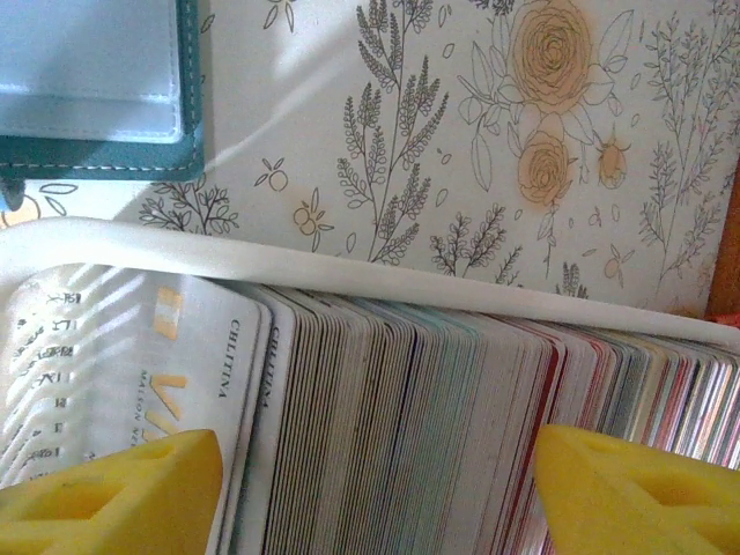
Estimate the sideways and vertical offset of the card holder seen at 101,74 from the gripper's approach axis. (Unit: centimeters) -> 6.3 left; 7.1 up
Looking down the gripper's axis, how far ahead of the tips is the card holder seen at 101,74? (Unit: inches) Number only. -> 1.7
